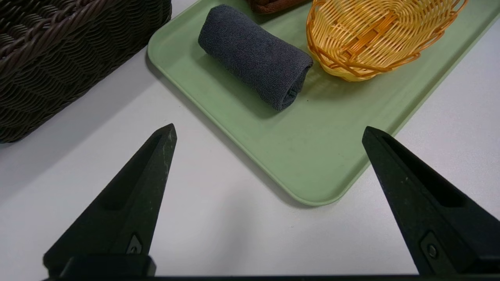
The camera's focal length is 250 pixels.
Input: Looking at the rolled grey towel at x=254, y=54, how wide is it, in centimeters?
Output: 5.2 centimeters.
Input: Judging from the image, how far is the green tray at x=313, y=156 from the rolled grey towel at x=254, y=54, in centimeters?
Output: 11.1 centimeters.
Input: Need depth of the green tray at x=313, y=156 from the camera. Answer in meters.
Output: 0.245 meters.
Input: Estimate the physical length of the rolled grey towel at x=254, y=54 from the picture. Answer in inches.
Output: 4.6 inches.
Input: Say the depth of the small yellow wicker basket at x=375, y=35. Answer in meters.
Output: 0.273 meters.
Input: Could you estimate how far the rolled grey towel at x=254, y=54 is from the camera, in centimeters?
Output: 23.2 centimeters.
